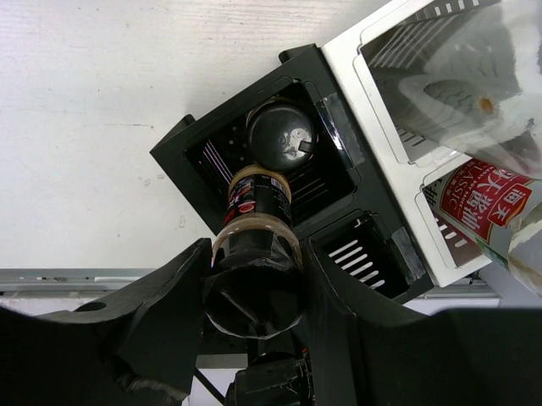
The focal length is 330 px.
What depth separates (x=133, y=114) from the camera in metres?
0.296

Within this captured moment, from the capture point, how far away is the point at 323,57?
0.572ft

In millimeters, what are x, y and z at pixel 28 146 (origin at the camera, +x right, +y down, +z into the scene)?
(-222, -56, 299)

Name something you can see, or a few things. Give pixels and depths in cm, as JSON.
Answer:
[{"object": "bottle", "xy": [484, 202], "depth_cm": 18.9}, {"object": "black-lidded jar", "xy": [255, 296], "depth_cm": 11.9}, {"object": "black box", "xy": [190, 152], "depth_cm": 18.9}]

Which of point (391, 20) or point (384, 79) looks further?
point (384, 79)

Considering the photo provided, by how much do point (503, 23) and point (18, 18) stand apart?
12.91 inches

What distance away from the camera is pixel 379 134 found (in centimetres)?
19.1

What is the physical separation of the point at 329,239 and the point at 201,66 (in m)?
0.186

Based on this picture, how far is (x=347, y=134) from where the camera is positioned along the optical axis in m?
0.190

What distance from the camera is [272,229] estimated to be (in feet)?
0.463

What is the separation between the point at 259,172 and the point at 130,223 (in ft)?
0.664

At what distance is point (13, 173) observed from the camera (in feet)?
1.011

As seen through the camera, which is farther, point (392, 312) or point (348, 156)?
point (348, 156)

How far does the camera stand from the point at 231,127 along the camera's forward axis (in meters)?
0.197

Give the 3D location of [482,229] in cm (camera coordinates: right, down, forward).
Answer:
(12.2, 1.2, 18.9)

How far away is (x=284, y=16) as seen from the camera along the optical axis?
276 mm

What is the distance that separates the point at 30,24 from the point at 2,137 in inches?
3.99

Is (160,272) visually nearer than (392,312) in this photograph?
No
